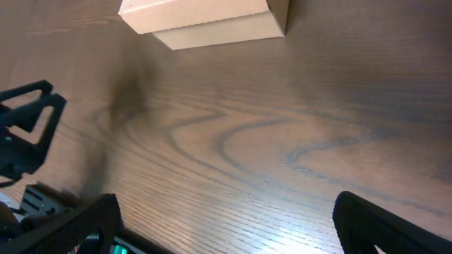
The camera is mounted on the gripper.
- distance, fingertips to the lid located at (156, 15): 11 in.
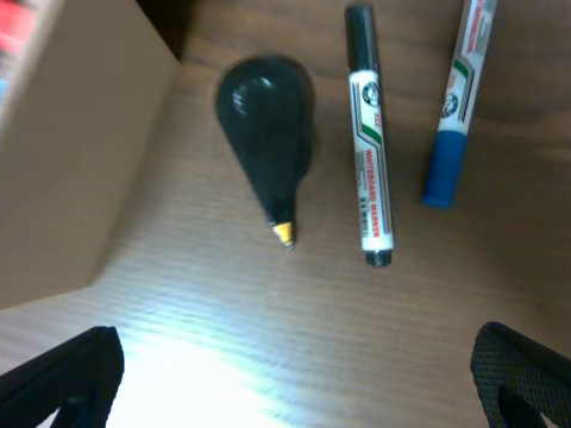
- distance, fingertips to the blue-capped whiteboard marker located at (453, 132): 6 in.
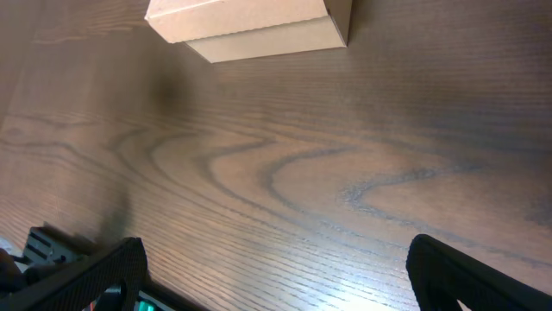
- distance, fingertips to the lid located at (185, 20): 11 in.
